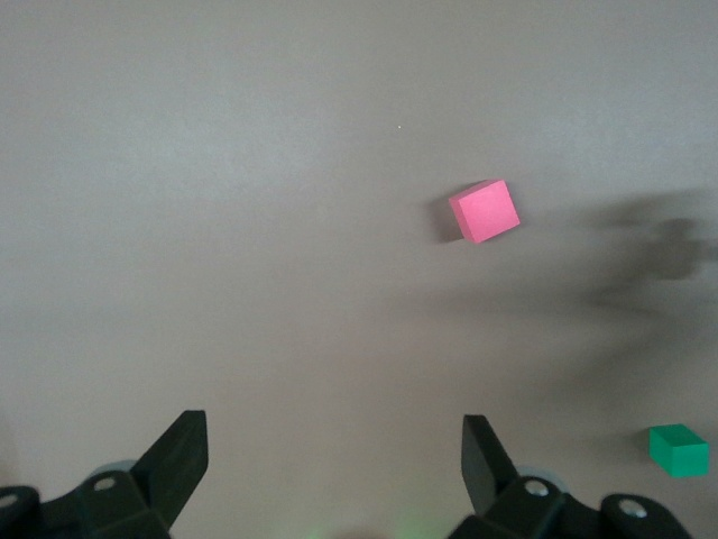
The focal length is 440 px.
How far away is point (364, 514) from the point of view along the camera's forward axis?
0.677 m

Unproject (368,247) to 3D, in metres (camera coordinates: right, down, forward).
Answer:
(0.008, -0.036, 0.594)

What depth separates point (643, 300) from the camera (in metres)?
0.608

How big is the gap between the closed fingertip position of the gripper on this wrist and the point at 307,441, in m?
0.530

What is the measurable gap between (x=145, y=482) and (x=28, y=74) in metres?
0.651

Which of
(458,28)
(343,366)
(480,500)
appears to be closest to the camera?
(480,500)

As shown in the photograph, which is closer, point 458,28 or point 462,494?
point 458,28

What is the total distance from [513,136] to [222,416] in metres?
0.569

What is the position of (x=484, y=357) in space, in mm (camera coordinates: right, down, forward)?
(175, 120, 625)

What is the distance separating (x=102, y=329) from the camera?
621 millimetres

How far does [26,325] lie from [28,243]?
121mm

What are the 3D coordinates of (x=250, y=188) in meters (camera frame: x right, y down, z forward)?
(-0.149, -0.115, 0.579)

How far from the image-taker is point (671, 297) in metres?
0.607

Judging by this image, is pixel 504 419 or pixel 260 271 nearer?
pixel 260 271

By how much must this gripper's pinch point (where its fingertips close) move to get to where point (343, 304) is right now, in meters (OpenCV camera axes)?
(-0.016, -0.020, 0.447)

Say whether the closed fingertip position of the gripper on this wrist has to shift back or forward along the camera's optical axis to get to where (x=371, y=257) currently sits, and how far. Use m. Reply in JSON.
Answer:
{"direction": "forward", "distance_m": 0.433}

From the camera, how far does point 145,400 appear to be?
643 mm

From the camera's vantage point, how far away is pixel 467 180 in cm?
57.5

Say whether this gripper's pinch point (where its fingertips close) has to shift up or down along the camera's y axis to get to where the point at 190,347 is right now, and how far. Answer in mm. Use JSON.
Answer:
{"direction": "down", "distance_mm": 43}

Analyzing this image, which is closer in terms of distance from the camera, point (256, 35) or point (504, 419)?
point (256, 35)

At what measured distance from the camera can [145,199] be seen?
58.4cm

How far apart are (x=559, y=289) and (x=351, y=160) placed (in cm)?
33.7

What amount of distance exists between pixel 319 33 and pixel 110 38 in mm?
263

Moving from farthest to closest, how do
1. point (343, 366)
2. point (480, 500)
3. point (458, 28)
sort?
point (343, 366) > point (458, 28) > point (480, 500)

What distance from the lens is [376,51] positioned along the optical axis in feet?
1.786

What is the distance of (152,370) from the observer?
633 millimetres

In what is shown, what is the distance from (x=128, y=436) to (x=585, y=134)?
2.559 feet
